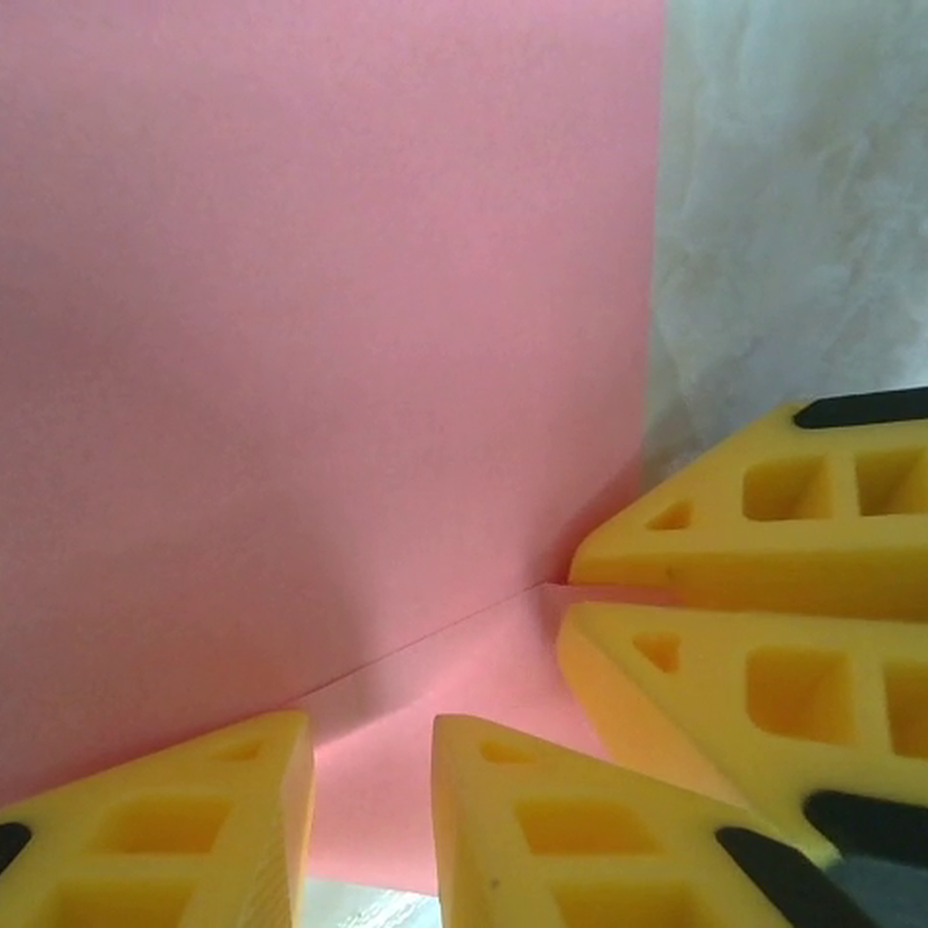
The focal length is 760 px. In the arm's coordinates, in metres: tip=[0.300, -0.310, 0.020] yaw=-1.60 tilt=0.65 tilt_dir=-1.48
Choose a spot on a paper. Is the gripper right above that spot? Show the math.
Paper: at (242, 329)
Spot straight below the gripper: (355, 733)
Offset right in the image ≈ -0.012 m
Offset up in the image ≈ 0.052 m
Image right, in the arm's axes = (cos(yaw), sin(yaw)) = (cos(-1.60), sin(-1.60)) = (-0.029, -1.000)
Image up, in the arm's axes = (-sin(yaw), cos(yaw)) = (1.000, -0.029)
Move = offset right * image right + offset up * image up = -0.012 * (-0.029, -1.000) + 0.052 * (1.000, -0.029) = (0.052, 0.010) m
New position = tip + move = (0.300, -0.310) + (0.052, 0.010) = (0.352, -0.300) m
Distance to move = sqrt(0.052^2 + 0.010^2) = 0.053 m
Lined up (within 0.02 m)? 0.053 >= 0.02, so no
